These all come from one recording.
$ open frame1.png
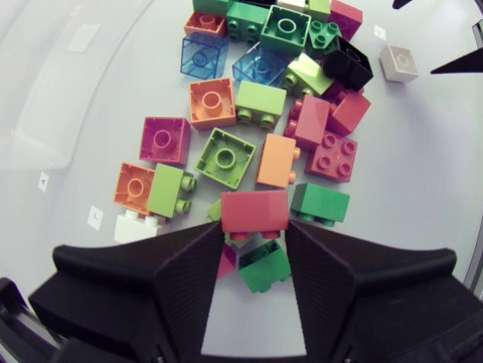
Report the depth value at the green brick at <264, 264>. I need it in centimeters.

13.7cm.

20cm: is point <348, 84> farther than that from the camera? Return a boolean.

False

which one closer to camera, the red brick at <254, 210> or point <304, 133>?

The red brick at <254, 210>.

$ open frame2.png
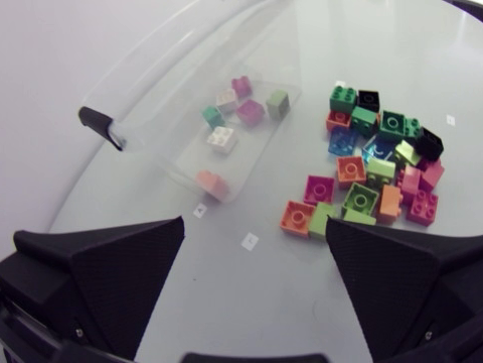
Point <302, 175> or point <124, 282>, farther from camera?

Point <302, 175>.

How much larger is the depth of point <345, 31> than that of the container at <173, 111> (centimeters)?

25.7cm.

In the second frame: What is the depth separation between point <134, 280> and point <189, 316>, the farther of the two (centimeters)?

17.5cm.

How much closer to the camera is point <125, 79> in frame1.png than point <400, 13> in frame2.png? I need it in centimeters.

20.7cm.

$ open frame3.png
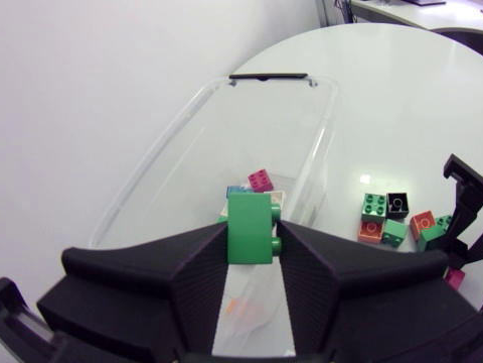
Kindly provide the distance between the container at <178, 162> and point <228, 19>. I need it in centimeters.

59.3cm.

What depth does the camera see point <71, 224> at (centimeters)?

39.5cm.

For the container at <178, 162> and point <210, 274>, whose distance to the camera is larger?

The container at <178, 162>.

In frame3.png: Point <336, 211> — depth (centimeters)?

31.1cm.

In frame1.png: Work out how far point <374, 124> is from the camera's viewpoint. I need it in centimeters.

17.2cm.

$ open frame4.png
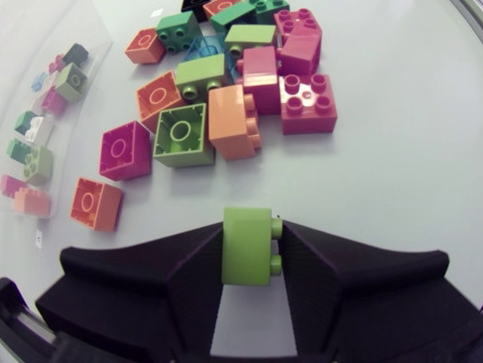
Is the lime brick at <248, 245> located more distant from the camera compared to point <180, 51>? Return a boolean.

False

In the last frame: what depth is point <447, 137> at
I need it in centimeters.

11.0cm.

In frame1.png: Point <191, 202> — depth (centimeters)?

17.0cm.

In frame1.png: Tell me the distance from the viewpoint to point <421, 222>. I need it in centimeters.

16.8cm.

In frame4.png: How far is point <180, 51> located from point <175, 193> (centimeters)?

12.9cm.

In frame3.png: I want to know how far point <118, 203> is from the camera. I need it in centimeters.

22.5cm.

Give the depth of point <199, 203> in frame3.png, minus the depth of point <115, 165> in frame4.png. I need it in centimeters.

17.8cm.

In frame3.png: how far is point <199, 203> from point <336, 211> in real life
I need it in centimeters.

19.8cm.

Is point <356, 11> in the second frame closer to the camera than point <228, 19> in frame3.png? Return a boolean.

True

